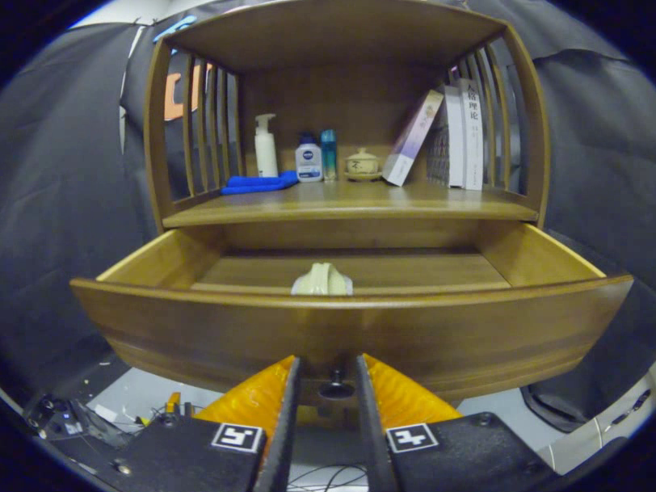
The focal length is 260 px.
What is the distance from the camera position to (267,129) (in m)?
0.534

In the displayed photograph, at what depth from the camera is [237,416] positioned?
0.247ft

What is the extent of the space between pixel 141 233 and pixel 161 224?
35.50 inches

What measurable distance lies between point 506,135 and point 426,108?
16.6 centimetres

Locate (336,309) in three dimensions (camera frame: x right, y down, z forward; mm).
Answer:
(4, 38, 132)

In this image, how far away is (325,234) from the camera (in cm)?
46.0

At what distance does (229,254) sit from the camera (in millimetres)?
477

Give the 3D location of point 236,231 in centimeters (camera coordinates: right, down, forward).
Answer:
(-17.4, -3.3, 47.5)

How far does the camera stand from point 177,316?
5.90 inches

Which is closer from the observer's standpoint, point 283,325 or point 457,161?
point 283,325

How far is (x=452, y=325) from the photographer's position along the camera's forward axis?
131 mm

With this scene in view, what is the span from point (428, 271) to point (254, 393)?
33.1cm

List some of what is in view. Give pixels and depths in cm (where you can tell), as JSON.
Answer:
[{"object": "tabletop", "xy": [356, 199]}, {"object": "white pump bottle", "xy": [265, 145], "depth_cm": 53.9}, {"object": "wooden cabinet", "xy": [347, 34]}, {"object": "small lidded jar", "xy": [362, 163], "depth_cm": 53.5}, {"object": "small dark knob", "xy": [336, 384]}, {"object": "folded blue cloth", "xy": [258, 183], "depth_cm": 51.1}]

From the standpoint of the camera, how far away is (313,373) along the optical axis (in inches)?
6.24

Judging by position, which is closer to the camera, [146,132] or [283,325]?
[283,325]

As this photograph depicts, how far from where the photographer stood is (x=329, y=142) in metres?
0.558

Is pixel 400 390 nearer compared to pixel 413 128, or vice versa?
pixel 400 390

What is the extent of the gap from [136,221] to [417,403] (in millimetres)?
1279
